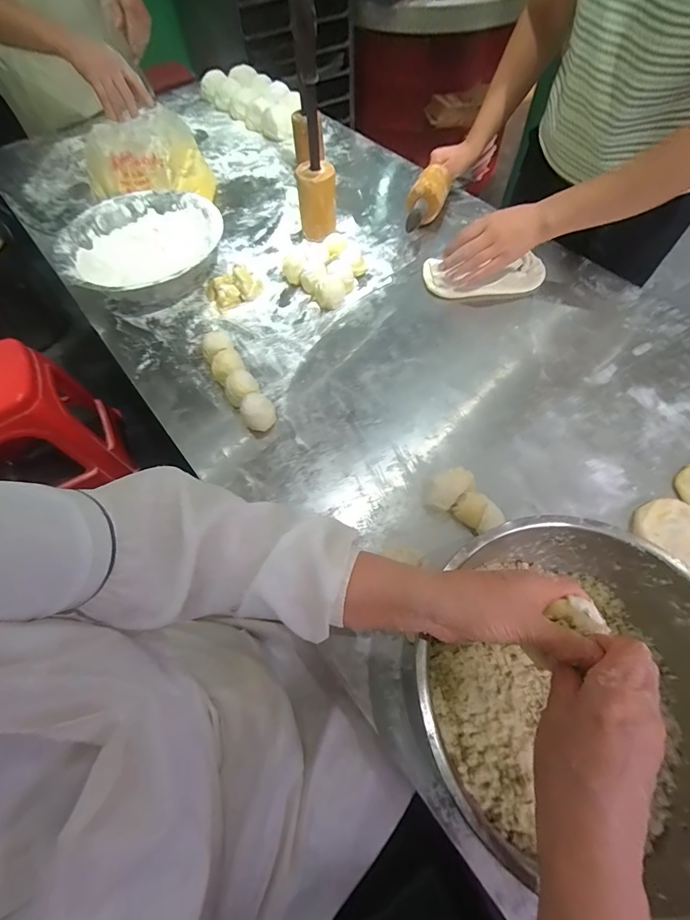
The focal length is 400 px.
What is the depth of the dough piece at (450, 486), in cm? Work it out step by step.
Endpoints: (427, 506), (467, 470)
Real size ≈ 6.8 cm
Apparent size = √((467 − 427)² + (506 − 470)²) = 54 px
Distance = focal length × real size ÷ apparent size = 400 × 6.8 ÷ 54 = 50.4 cm
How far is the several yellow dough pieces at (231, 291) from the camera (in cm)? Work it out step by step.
Endpoints: (211, 302), (255, 274)
Real size ≈ 9.2 cm
Apparent size = √((255 − 211)² + (302 − 274)²) = 52 px
Distance = focal length × real size ÷ apparent size = 400 × 9.2 ÷ 52 = 70.8 cm
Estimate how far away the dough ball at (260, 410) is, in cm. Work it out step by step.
Endpoints: (257, 392), (257, 433)
Real size ≈ 5.8 cm
Apparent size = 433 − 392 = 41 px
Distance = focal length × real size ÷ apparent size = 400 × 5.8 ÷ 41 = 56.6 cm
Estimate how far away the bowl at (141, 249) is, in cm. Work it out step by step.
Endpoints: (53, 248), (217, 248)
Real size ≈ 30.1 cm
Apparent size = 217 − 53 = 164 px
Distance = focal length × real size ÷ apparent size = 400 × 30.1 ÷ 164 = 73.4 cm
